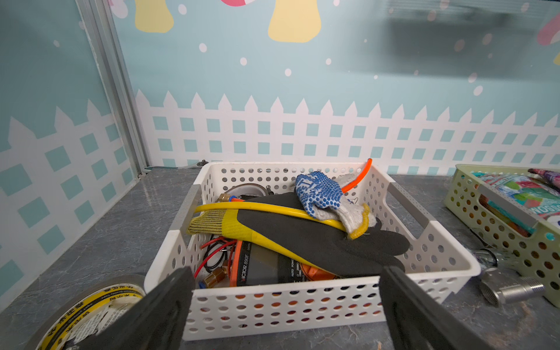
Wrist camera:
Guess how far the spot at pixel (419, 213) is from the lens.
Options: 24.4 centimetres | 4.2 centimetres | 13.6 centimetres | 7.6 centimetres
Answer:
24.4 centimetres
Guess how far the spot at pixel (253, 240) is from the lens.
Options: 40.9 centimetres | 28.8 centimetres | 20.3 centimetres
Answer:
20.3 centimetres
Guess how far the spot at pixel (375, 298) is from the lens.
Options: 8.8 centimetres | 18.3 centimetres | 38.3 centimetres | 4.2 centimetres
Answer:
18.3 centimetres
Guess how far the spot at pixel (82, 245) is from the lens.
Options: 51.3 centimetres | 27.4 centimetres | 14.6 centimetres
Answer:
27.4 centimetres
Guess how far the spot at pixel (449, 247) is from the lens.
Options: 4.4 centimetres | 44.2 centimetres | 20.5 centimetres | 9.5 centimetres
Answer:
20.5 centimetres
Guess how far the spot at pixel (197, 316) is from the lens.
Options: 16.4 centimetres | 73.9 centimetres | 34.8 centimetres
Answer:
16.4 centimetres
